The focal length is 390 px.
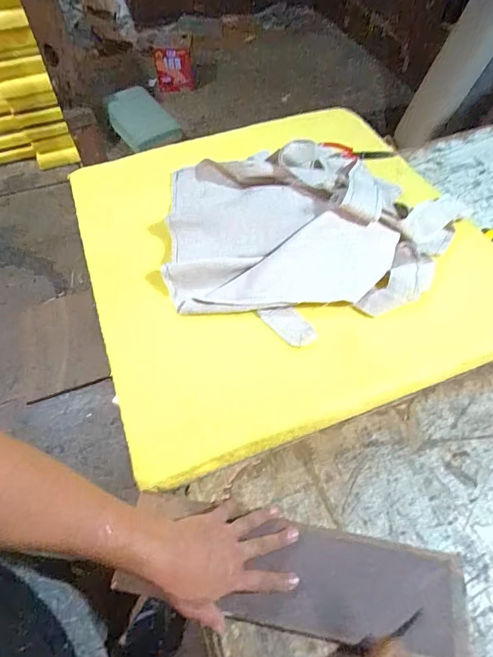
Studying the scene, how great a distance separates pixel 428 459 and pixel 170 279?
492mm

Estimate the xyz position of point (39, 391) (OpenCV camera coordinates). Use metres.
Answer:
(-0.727, 0.222, 1.379)

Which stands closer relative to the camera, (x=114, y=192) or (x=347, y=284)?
(x=347, y=284)

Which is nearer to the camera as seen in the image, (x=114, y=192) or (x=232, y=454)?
(x=232, y=454)

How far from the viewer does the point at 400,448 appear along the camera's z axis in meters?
0.58

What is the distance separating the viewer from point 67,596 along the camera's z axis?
0.44 m

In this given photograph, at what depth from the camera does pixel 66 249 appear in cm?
174.6

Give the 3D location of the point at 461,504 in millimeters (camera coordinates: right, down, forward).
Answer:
(294, 241, 539)

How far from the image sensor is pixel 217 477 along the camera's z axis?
21.90 inches

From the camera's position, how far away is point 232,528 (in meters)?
0.47

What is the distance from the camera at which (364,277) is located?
653 mm

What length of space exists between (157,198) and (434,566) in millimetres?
840

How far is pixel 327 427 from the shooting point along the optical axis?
0.59 meters

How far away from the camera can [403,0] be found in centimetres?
95.8

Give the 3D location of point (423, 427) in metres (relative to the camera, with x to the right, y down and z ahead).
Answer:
(0.268, 0.150, 0.598)

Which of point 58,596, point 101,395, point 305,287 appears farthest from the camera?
point 101,395

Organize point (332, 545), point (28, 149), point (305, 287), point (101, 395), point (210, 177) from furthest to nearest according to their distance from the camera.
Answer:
point (28, 149)
point (101, 395)
point (210, 177)
point (305, 287)
point (332, 545)

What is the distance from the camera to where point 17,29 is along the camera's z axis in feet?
4.81

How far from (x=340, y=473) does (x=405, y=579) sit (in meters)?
0.14

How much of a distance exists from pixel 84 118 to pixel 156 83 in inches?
25.93

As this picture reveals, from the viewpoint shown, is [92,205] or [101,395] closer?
[92,205]

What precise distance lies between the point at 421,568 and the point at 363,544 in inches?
2.74

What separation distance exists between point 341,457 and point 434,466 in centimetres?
13.3
